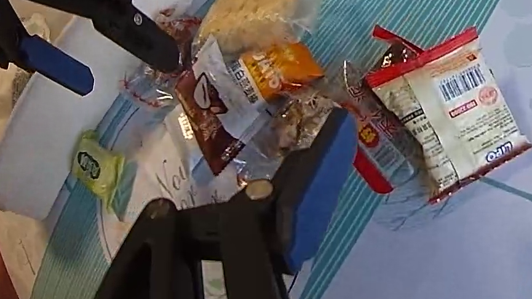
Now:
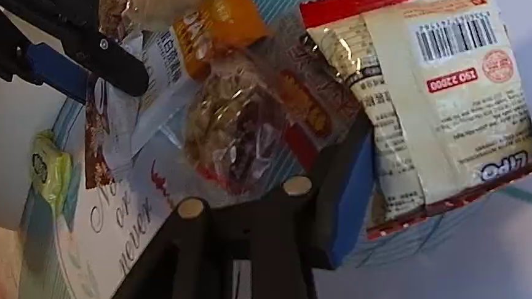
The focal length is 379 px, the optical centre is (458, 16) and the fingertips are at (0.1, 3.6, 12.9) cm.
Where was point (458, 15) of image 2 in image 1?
[461, 70]
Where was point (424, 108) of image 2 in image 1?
[450, 126]
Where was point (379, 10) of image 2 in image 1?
[413, 71]
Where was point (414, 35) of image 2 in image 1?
[437, 87]
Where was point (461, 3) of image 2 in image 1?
[462, 60]
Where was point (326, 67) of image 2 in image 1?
[377, 103]
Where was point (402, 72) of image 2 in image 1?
[436, 110]
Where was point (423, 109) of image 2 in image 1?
[449, 127]
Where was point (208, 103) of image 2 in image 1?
[295, 119]
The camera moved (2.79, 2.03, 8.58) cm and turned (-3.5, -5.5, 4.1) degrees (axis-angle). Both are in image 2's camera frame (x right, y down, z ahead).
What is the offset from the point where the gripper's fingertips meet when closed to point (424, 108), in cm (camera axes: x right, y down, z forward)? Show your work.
Same point in image 1: (450, 126)
Lens distortion: small
With the camera's turn undone = (450, 126) rotated by (3.5, 5.5, -4.1) degrees = (493, 101)
Parallax in x = 493 − 424 = 69 px
Pixels from centre = 493 − 458 = 35 px
Depth = (focal length × move right − pixels from centre × move ahead) ÷ parallax = (379 × 2.79 − 35 × 8.58) ÷ 69 = (1057.41 − 300.3) ÷ 69 = 757.11 ÷ 69 = 11.0 cm
Right of the camera = (x − centre x) × depth ÷ focal length = (424 − 458) × 11.0 ÷ 379 = -1.0 cm
Down from the camera = (y − centre y) × depth ÷ focal length = (108 − 16) × 11.0 ÷ 379 = 2.7 cm
Offset = (right, down, depth) − fingertips = (-1.0, 2.7, 11.0) − (0.1, 3.6, 12.9) = (-1.1, -0.9, -1.9) cm
Between the fingers? maybe
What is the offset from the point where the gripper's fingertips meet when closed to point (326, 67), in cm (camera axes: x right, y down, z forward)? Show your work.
Same point in image 1: (377, 103)
Lens distortion: small
With the camera's turn undone = (377, 103) rotated by (3.5, 5.5, -4.1) degrees = (421, 82)
Parallax in x = 421 − 326 = 95 px
Pixels from centre = 421 − 458 = -37 px
Depth = (focal length × move right − pixels from centre × move ahead) ÷ parallax = (379 × 2.79 − (-37) × 8.58) ÷ 95 = (1057.41 − (-317.46)) ÷ 95 = 1374.87 ÷ 95 = 14.5 cm
Right of the camera ≈ -5.3 cm
Down from the camera ≈ 2.1 cm
Offset = (right, down, depth) − fingertips = (-5.3, 2.1, 14.5) − (0.1, 3.6, 12.9) = (-5.4, -1.5, 1.6) cm
Between the fingers? no
